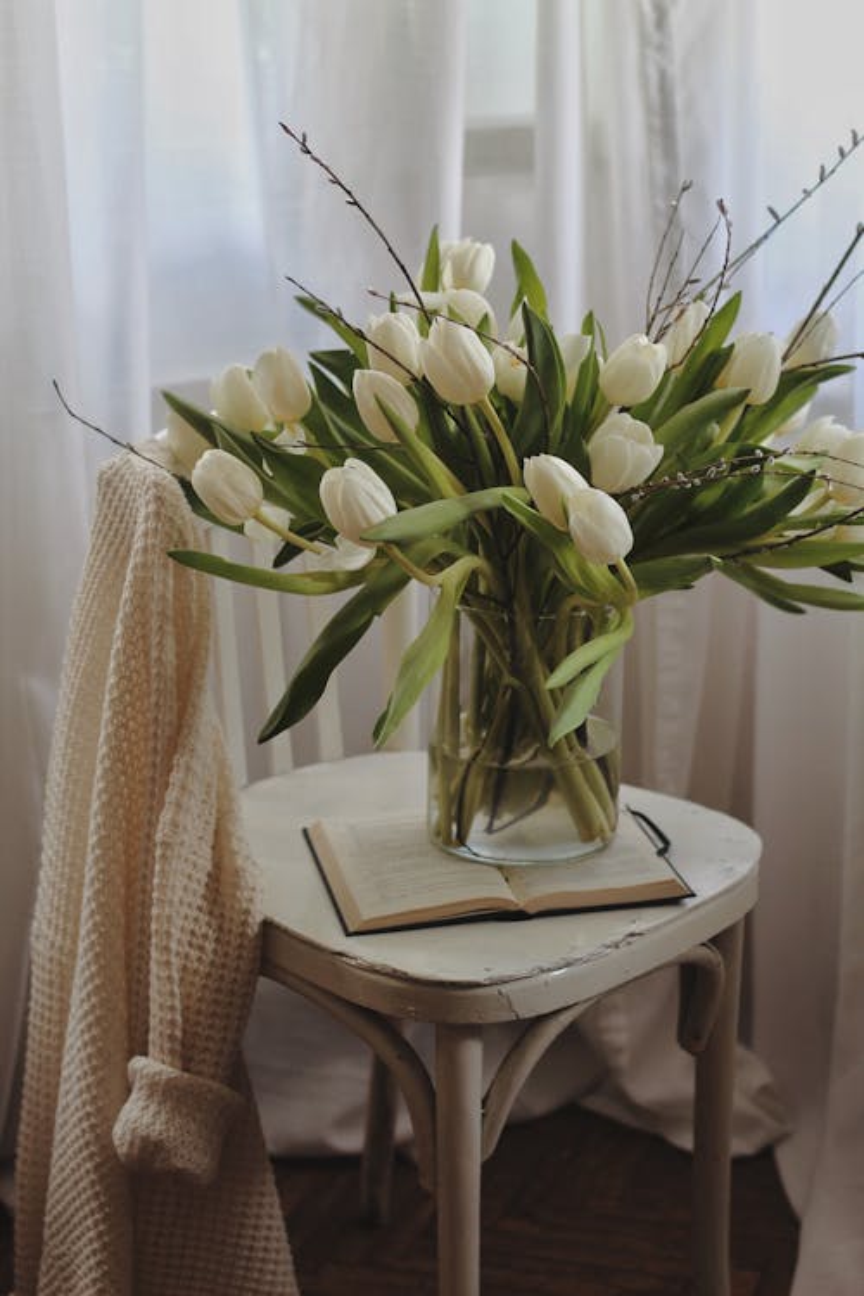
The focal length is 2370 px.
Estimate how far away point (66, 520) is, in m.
2.14
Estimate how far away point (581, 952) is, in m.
1.72
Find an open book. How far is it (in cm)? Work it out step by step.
Location: (463, 887)
Edges: (322, 873), (688, 887)
Apparent size = √((688 - 322)² + (887 - 873)²) = 366 px
Actual size ≈ 27.8 cm
Depth = focal length · actual size / apparent size = 2370 · 27.8 / 366 = 180.0 cm
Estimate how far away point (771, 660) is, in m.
2.29
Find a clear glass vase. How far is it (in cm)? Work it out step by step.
Location: (515, 749)
Edges: (507, 612), (529, 863)
Apparent size = √((529 - 507)² + (863 - 612)²) = 252 px
Actual size ≈ 19.1 cm
Depth = focal length · actual size / apparent size = 2370 · 19.1 / 252 = 179.6 cm
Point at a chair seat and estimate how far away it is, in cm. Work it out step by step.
Location: (476, 949)
Edges: (268, 892), (740, 918)
Apparent size = √((740 - 268)² + (918 - 892)²) = 473 px
Actual size ≈ 35.1 cm
Depth = focal length · actual size / apparent size = 2370 · 35.1 / 473 = 175.9 cm
